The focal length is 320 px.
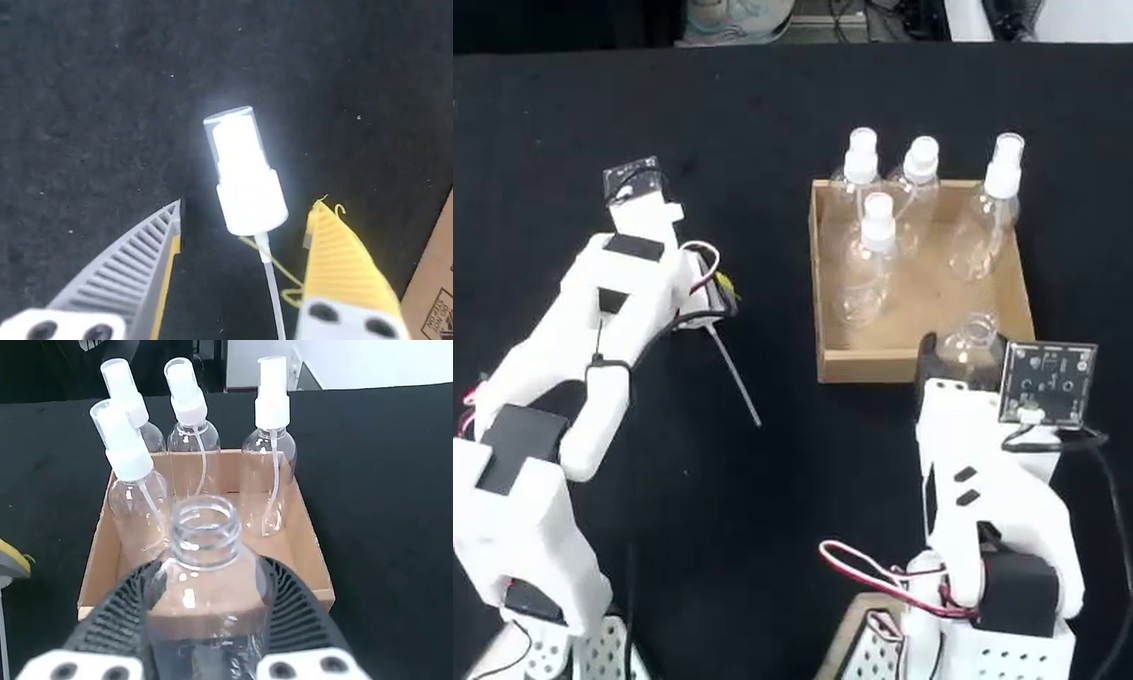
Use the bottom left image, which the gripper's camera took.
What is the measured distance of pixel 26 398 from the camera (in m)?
0.708

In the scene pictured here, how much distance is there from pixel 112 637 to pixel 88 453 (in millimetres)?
299

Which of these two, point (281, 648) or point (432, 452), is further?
point (432, 452)

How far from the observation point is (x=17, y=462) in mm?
341

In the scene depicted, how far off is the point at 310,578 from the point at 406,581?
0.274 ft

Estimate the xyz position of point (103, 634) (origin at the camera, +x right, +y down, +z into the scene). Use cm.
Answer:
(-3.2, 3.4, 8.7)

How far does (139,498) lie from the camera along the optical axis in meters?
0.198

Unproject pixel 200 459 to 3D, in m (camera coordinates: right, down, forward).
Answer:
(-0.017, -0.037, 0.249)

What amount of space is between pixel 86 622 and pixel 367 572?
225 mm

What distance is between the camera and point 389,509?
29.1cm

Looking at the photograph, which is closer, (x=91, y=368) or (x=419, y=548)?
(x=419, y=548)

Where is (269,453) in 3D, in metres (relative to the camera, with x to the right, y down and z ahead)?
(0.034, -0.038, 0.233)

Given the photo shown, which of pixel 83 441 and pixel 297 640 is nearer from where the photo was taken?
pixel 297 640

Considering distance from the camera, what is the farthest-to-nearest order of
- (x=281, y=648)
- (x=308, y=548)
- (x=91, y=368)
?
(x=91, y=368), (x=308, y=548), (x=281, y=648)

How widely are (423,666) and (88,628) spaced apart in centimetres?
21.9

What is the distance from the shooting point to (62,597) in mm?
245

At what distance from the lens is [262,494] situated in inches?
10.20

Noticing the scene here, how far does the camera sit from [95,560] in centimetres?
21.9

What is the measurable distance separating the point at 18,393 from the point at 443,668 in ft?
2.754

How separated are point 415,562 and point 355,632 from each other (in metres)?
0.082

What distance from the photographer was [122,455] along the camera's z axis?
173mm

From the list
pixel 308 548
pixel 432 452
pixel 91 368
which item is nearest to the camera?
pixel 308 548

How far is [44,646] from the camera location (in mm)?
222
